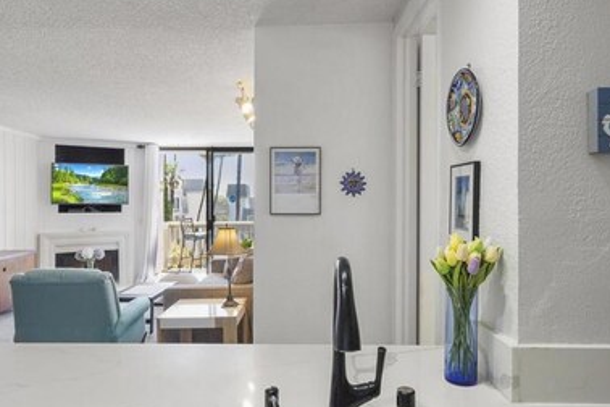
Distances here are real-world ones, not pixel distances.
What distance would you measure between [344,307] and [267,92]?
184 cm

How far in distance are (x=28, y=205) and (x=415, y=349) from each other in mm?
6545

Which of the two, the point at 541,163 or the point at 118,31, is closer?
the point at 541,163

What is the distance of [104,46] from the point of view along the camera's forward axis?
275 cm

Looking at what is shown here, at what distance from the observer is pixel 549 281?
1.03 metres

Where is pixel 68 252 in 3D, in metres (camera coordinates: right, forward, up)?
(-3.49, 6.72, -0.73)

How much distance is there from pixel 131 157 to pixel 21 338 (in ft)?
15.2

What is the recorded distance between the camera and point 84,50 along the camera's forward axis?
2.83 metres

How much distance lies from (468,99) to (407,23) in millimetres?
1026

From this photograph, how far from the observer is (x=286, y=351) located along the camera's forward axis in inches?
52.5

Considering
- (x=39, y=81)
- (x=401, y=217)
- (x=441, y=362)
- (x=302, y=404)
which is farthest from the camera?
(x=39, y=81)

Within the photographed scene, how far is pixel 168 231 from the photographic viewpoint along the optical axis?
310 inches

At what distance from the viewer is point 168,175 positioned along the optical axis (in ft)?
25.3

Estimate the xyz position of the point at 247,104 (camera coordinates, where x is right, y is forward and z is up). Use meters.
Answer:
(-0.40, 3.18, 0.68)

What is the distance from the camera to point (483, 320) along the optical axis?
3.87ft

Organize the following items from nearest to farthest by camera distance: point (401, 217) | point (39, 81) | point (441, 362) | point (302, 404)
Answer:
point (302, 404) < point (441, 362) < point (401, 217) < point (39, 81)

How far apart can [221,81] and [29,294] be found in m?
2.00

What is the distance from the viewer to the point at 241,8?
7.40 ft

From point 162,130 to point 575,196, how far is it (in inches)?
217

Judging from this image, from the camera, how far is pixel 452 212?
1440 mm

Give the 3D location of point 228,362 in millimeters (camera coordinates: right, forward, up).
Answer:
(-205, 1223, -423)

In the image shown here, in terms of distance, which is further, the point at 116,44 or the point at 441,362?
the point at 116,44

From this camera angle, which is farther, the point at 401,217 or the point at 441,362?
the point at 401,217
